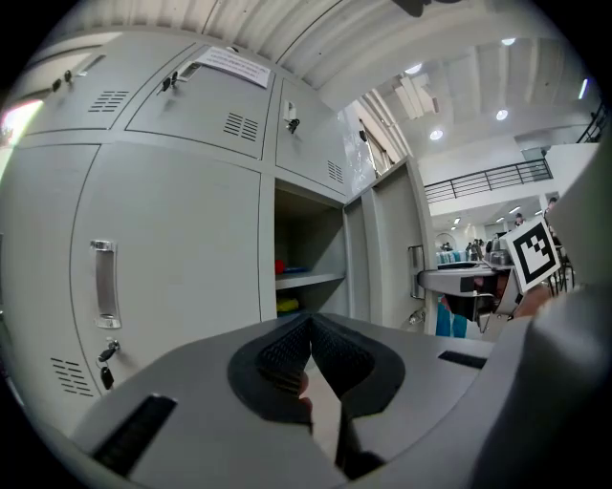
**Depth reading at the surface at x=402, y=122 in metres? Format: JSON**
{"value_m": 3.43}

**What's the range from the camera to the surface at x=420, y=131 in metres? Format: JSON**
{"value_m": 3.58}

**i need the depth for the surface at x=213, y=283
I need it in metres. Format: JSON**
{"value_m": 0.18}

